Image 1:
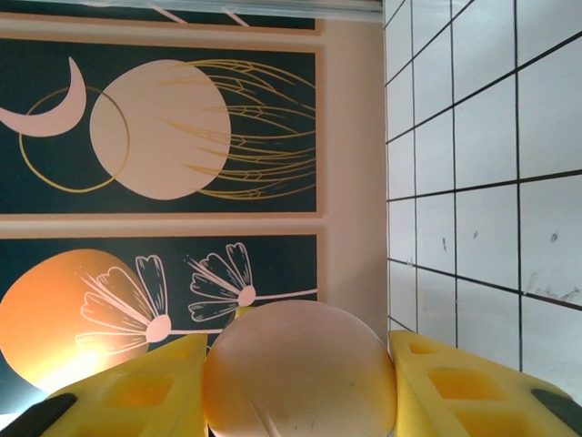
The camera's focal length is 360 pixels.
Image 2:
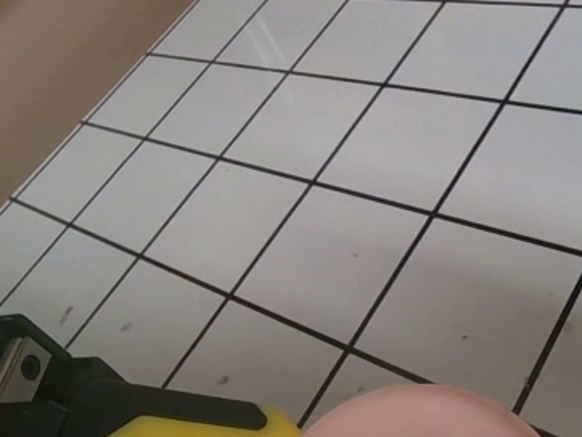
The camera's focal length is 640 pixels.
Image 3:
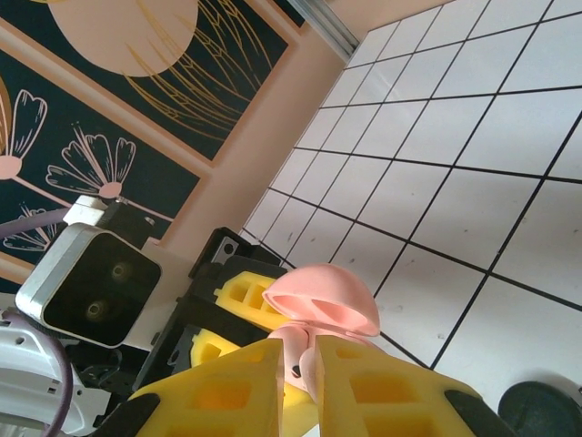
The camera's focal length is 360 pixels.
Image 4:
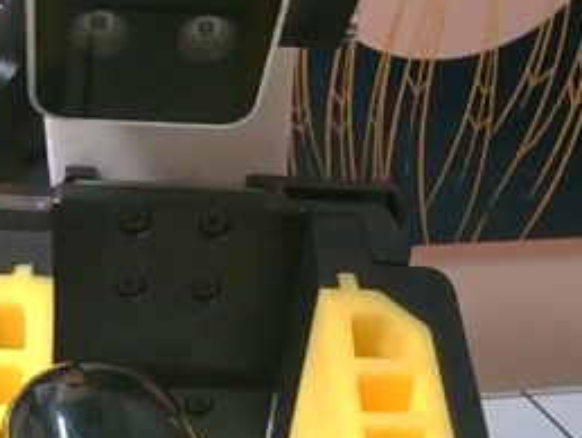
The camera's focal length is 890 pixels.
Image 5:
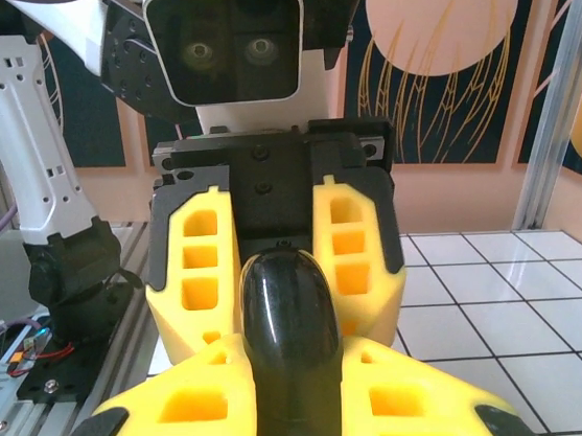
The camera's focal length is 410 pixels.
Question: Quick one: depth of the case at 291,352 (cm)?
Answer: 7.6 centimetres.

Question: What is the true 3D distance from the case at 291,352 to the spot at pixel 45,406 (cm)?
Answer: 45.1 centimetres.

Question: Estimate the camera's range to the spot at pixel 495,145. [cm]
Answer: 78.4 centimetres.

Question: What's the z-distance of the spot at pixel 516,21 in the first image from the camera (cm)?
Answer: 32.0 centimetres.

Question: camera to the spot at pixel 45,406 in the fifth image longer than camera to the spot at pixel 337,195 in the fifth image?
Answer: Yes.

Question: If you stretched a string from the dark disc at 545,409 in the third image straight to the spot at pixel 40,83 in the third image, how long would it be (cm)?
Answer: 79.4 centimetres.

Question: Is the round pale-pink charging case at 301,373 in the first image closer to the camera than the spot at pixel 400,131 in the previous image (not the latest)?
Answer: Yes.

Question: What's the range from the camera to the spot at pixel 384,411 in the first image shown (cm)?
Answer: 7.8 centimetres.

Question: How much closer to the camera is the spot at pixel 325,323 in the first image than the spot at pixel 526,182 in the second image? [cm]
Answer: 28.4 centimetres.

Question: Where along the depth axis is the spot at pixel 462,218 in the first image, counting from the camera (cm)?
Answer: 40.6 centimetres.

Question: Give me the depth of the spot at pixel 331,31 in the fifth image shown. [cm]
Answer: 12.8 centimetres.

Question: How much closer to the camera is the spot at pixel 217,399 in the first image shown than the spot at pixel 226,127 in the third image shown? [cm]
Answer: 68.6 centimetres.

